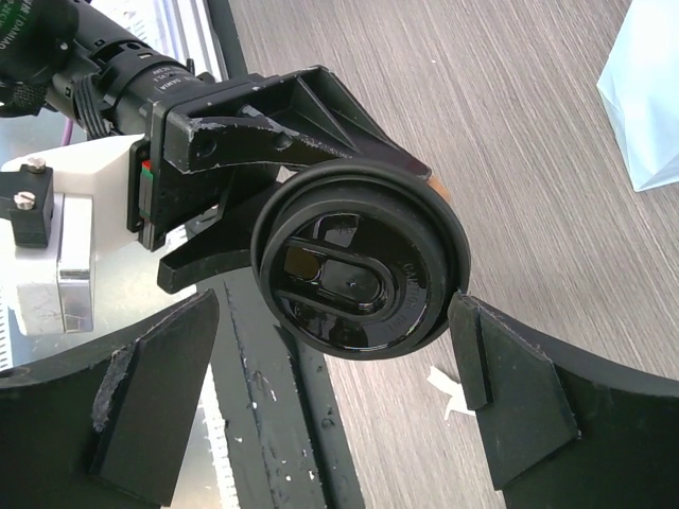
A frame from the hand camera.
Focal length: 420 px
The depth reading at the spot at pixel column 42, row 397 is 0.064 m.
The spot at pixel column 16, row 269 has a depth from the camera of 0.128 m.
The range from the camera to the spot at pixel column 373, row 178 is 0.152 m.
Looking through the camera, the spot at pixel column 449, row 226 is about 0.150 m away.
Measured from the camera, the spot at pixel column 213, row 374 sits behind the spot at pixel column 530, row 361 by 0.405 m.
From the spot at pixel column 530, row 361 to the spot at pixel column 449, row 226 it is 0.068 m.
